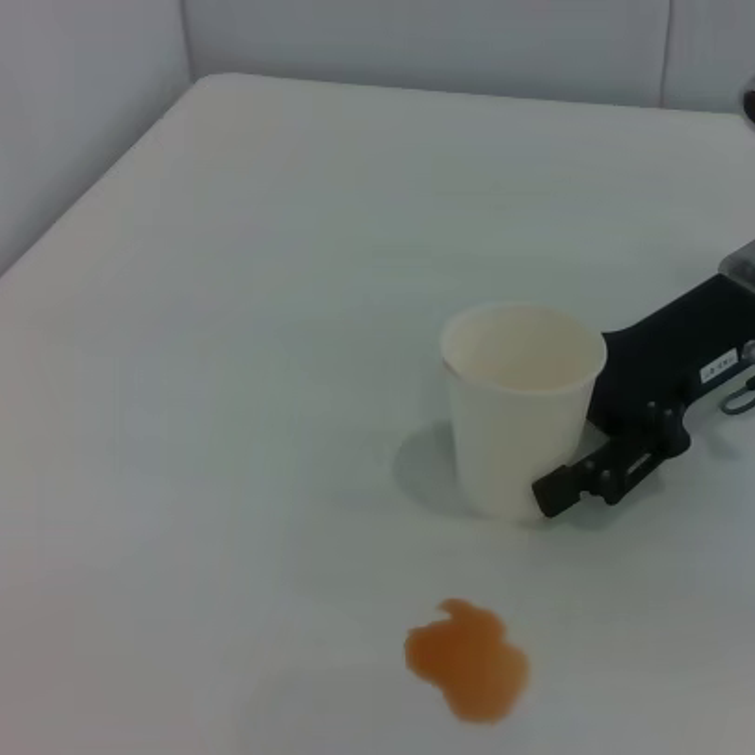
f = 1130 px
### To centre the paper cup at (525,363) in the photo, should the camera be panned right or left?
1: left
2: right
2

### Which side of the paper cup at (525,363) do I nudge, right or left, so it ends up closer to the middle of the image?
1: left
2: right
2

